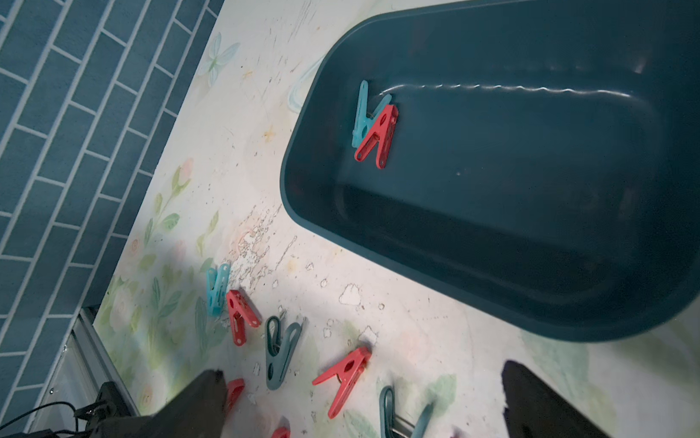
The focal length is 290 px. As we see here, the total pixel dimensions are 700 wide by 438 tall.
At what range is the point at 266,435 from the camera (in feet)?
0.875

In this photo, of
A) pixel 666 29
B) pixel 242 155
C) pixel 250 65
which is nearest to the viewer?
pixel 666 29

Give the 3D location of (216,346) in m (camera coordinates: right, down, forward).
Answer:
(-0.151, 0.135, 0.332)

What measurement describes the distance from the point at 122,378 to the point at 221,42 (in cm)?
53.5

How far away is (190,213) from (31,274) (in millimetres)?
317

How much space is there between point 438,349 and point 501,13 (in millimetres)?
212

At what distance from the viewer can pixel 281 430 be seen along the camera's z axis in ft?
0.831

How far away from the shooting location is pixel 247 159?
390mm

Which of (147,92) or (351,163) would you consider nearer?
(351,163)

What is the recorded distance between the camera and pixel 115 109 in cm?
52.2

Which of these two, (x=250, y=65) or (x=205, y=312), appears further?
(x=250, y=65)

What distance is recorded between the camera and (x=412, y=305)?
0.222 metres

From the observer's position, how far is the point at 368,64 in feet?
0.838

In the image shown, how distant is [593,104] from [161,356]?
0.516 meters

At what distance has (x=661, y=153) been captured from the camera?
16.2cm

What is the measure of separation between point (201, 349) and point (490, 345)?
317mm

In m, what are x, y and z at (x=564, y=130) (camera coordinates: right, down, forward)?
(0.146, -0.056, 0.191)

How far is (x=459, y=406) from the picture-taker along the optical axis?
0.189 metres

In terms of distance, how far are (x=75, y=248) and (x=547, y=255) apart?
2.341 feet

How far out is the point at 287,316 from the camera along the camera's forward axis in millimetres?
287

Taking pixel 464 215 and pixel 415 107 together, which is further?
pixel 415 107

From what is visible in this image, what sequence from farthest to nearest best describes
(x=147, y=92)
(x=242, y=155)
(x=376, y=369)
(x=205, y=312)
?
1. (x=147, y=92)
2. (x=242, y=155)
3. (x=205, y=312)
4. (x=376, y=369)

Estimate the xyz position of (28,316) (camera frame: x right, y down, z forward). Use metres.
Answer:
(-0.552, 0.155, 0.507)
